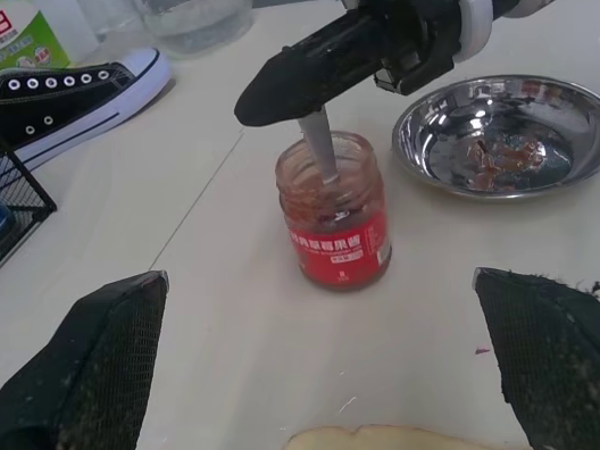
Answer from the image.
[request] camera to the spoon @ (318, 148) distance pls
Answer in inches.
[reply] That's 8.9 inches.
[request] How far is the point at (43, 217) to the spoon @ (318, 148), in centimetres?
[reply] My estimate is 30.0 centimetres.
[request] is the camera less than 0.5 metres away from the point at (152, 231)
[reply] Yes
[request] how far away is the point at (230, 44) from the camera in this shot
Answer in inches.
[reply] Maybe 23.5 inches.
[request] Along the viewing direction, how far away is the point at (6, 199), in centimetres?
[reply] Close to 44.0 centimetres.
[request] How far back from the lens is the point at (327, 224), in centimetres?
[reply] It's about 23.5 centimetres away.
